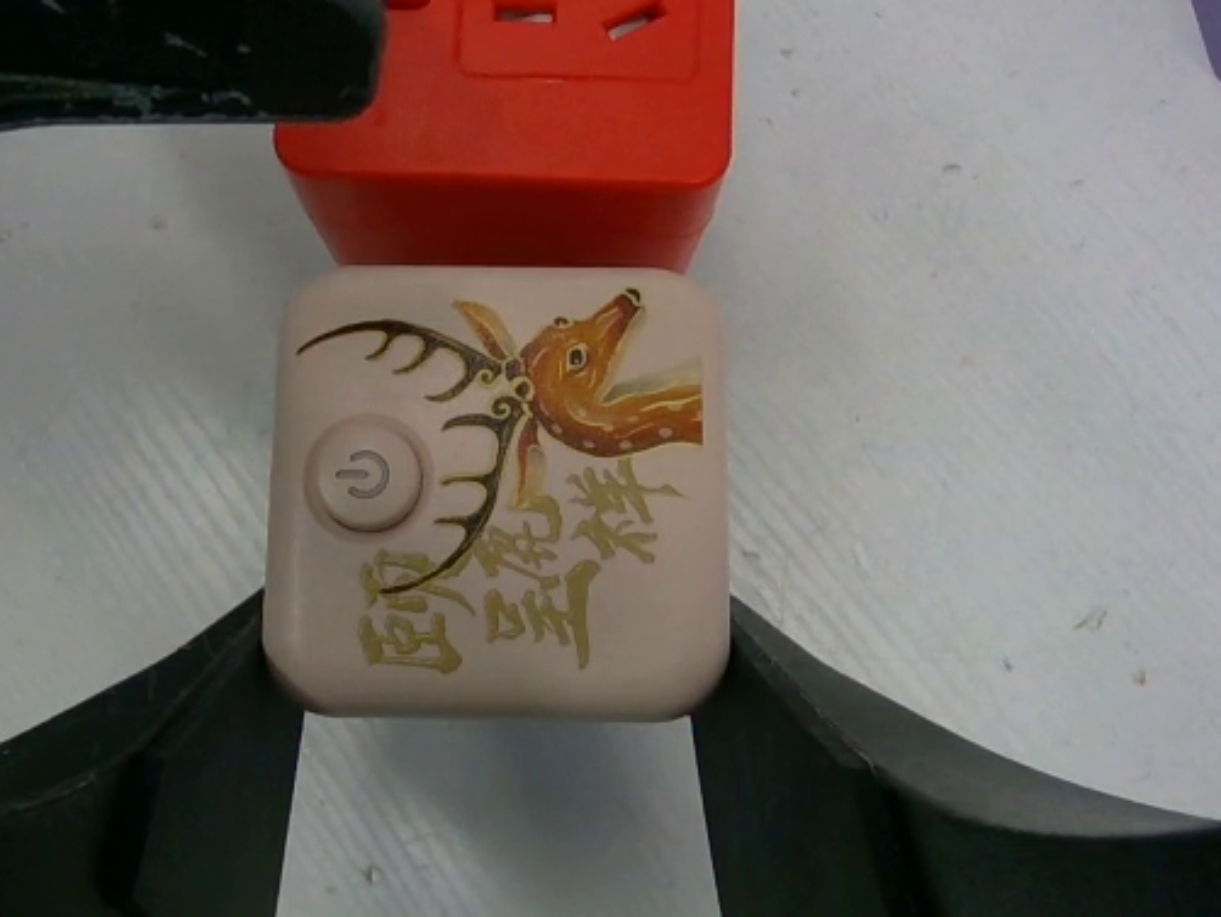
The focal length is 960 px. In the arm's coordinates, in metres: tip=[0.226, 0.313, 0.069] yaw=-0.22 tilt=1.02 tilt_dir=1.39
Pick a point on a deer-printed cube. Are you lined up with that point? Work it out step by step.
Deer-printed cube: at (497, 521)
Going straight down, the gripper lands at: (499, 609)
Offset right in the picture ≈ 0.003 m
Offset up in the picture ≈ 0.009 m
Picture right, in the arm's axes = (cos(yaw), sin(yaw)) = (cos(-0.22), sin(-0.22)) = (0.976, -0.218)
Picture up, in the arm's axes = (-sin(yaw), cos(yaw)) = (0.218, 0.976)
Move = offset right × picture right + offset up × picture up = 0.003 × (0.976, -0.218) + 0.009 × (0.218, 0.976) = (0.005, 0.008) m
Goal = tip + move = (0.226, 0.313) + (0.005, 0.008) = (0.231, 0.321) m
Distance to move = √(0.005² + 0.008²) = 0.009 m
Lined up (within 0.02 m)? 0.009 < 0.02, so yes
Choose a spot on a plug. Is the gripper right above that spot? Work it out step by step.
Plug: at (546, 125)
Going straight down, the gripper lands at: (499, 609)
Offset right in the picture ≈ 0.009 m
Offset up in the picture ≈ 0.060 m
Picture right, in the arm's axes = (cos(yaw), sin(yaw)) = (cos(-0.22), sin(-0.22)) = (0.976, -0.218)
Picture up, in the arm's axes = (-sin(yaw), cos(yaw)) = (0.218, 0.976)
Move = offset right × picture right + offset up × picture up = 0.009 × (0.976, -0.218) + 0.060 × (0.218, 0.976) = (0.022, 0.057) m
Goal = tip + move = (0.226, 0.313) + (0.022, 0.057) = (0.248, 0.370) m
Distance to move = √(0.022² + 0.057²) = 0.061 m
Lined up (within 0.02 m)? 0.061 ≥ 0.02, so no
